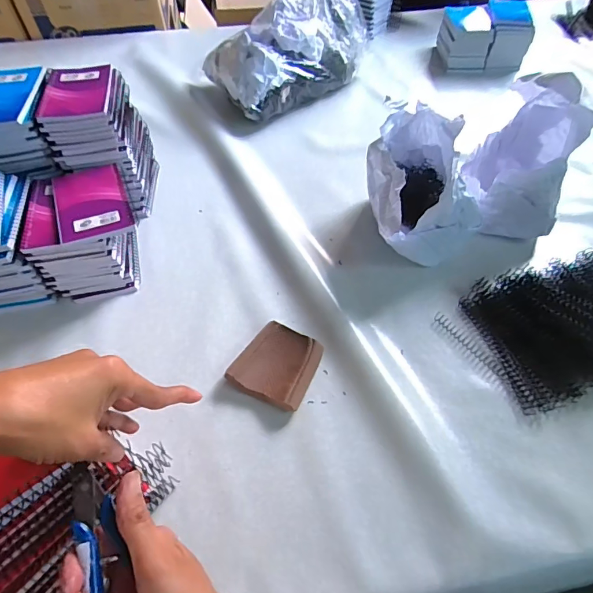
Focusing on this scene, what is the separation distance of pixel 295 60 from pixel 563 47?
100.8 cm

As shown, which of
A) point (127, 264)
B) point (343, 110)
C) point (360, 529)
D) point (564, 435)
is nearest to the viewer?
point (360, 529)

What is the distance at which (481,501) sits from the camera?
0.38 m

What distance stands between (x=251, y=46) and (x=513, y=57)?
59.1cm

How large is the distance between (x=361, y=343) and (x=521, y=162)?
456 millimetres

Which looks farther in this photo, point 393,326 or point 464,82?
point 464,82

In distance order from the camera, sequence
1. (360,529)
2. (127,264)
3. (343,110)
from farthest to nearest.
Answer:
(343,110)
(127,264)
(360,529)

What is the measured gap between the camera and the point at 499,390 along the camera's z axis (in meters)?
0.45

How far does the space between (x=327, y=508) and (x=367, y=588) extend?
0.07 m

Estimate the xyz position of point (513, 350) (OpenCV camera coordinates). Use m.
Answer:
(0.255, 0.064, 0.473)

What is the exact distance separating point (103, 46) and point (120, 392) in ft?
3.71

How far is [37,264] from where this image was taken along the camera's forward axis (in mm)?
473

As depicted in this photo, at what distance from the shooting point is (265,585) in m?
0.34

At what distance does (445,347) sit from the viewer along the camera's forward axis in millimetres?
490

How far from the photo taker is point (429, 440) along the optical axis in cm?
41.3

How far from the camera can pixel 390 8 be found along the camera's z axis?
104.9 cm

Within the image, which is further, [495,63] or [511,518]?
[495,63]

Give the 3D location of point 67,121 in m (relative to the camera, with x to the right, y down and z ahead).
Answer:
(-0.286, -0.218, 0.502)

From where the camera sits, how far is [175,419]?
43.2cm

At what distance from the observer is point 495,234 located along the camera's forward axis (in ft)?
1.99

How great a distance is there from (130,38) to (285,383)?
1093mm

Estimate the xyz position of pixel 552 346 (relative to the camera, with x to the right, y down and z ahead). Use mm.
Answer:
(289, 57, 455)

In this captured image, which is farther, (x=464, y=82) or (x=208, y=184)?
(x=464, y=82)
